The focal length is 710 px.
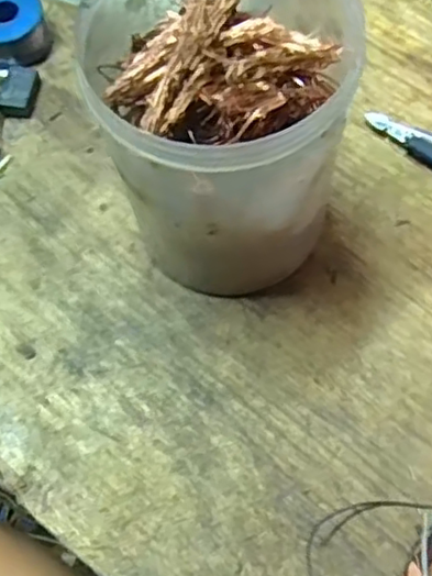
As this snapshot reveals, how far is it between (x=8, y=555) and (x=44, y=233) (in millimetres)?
238

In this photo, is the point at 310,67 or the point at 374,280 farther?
the point at 374,280

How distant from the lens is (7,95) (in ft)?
1.730

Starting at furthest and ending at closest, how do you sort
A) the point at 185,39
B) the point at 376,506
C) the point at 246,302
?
the point at 246,302, the point at 376,506, the point at 185,39

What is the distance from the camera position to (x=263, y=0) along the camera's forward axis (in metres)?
0.397

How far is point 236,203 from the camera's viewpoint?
0.358 m

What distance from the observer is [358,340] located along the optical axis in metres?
0.453

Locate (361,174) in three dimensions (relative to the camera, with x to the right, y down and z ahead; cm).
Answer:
(10.2, -8.0, 49.9)

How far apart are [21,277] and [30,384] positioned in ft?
0.241

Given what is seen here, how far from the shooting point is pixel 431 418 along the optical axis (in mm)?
431

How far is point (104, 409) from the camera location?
1.461 feet

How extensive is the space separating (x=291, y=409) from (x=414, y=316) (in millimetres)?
102

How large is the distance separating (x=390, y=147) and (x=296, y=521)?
26.5 cm

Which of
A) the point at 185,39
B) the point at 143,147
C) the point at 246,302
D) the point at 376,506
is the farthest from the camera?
the point at 246,302

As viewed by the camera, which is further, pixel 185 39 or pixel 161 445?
pixel 161 445

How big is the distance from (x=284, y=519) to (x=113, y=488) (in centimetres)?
10.3

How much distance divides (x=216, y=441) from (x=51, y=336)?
0.421 feet

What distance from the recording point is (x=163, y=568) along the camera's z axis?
40.7 cm

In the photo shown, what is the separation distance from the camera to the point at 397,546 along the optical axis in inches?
15.86

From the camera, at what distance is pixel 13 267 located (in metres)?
0.487

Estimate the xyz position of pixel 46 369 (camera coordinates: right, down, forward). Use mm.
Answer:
(-108, 53, 462)

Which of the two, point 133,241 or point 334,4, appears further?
point 133,241

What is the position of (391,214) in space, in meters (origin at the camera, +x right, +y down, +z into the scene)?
(0.121, -0.050, 0.487)
